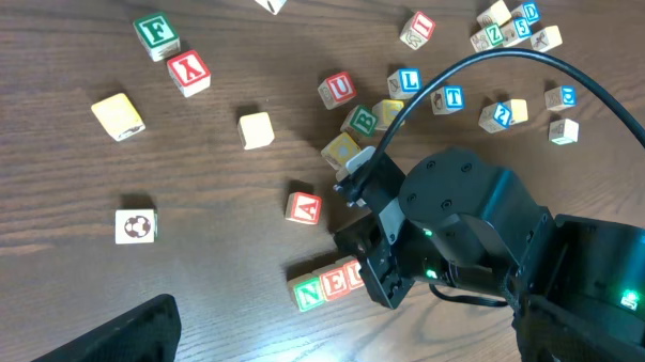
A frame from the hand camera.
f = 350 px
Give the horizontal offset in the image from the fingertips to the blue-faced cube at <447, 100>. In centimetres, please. Right by 14 cm.
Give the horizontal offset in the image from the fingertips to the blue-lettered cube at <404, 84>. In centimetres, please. Right by 7 cm.
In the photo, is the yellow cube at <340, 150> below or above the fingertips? Above.
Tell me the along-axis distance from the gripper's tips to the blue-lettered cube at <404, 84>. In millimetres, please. 381 mm.
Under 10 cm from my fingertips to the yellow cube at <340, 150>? Nope.
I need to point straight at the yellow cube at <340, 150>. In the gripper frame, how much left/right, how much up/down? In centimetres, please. Left by 1 cm, then down by 6 cm.
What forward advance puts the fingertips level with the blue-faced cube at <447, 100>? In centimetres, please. 40 cm.
